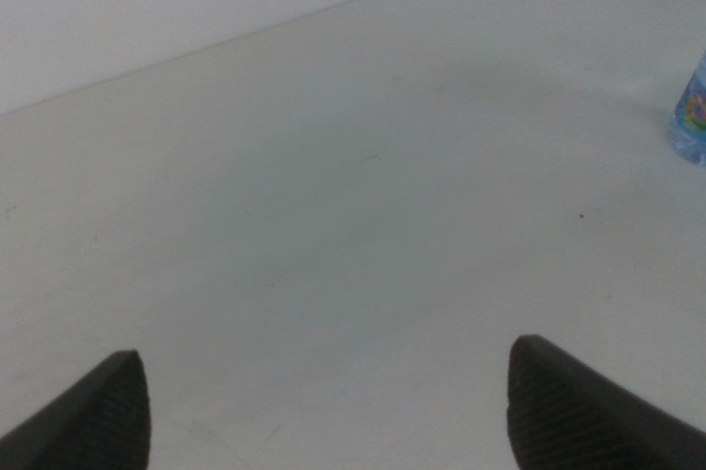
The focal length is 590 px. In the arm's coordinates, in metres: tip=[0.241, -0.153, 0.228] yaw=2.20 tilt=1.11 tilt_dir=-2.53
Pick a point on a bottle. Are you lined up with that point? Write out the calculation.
Bottle: pixel (700, 131)
Going straight down, the gripper lands: below the picture
Gap right in the picture ≈ 0.278 m
Gap up in the picture ≈ 0.284 m
Picture right, in the arm's axes = (cos(yaw), sin(yaw)) = (cos(2.20), sin(2.20)) = (-0.589, 0.808)
Picture up, in the arm's axes = (-sin(yaw), cos(yaw)) = (-0.808, -0.589)
Move = gap right × picture right + gap up × picture up = 0.278 × (-0.589, 0.808) + 0.284 × (-0.808, -0.589) = (-0.393, 0.057) m
New position = tip + move = (0.241, -0.153) + (-0.393, 0.057) = (-0.152, -0.096) m
Length of the move = √((-0.393)² + 0.057²) = 0.397 m
Lined up (within 0.02 m)? 0.397 ≥ 0.02, so no
